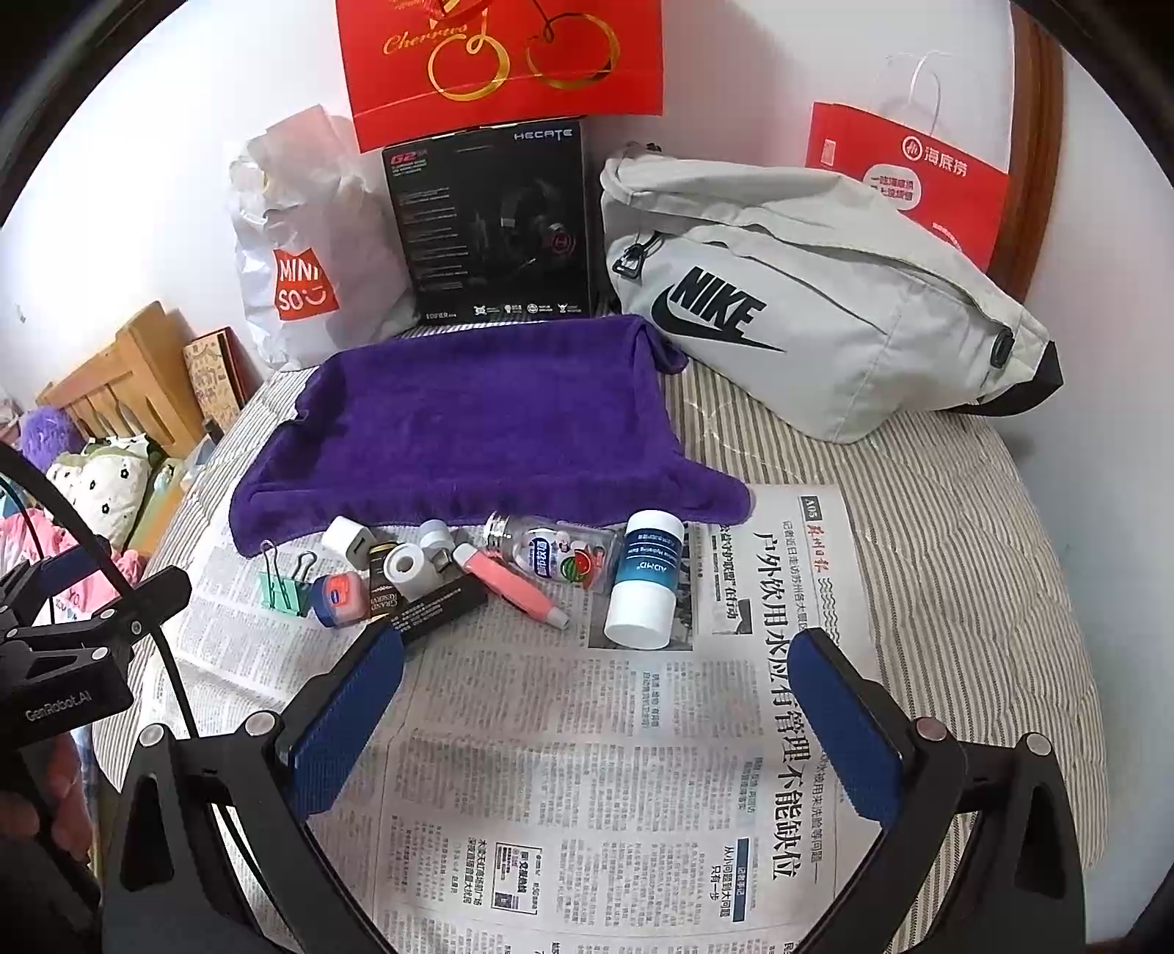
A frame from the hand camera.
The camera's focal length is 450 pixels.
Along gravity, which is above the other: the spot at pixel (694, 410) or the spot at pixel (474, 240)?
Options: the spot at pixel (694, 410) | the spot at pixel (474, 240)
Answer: the spot at pixel (474, 240)
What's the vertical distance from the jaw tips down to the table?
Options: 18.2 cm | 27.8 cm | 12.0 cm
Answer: 12.0 cm
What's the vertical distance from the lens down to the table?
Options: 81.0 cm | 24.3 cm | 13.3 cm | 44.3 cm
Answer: 24.3 cm
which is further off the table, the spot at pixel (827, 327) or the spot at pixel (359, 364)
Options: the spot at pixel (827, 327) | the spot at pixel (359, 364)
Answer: the spot at pixel (827, 327)
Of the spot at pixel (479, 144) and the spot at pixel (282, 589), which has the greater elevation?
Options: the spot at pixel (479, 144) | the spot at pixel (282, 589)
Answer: the spot at pixel (479, 144)
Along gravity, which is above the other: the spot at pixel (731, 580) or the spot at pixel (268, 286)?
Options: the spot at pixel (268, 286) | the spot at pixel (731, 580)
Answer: the spot at pixel (268, 286)
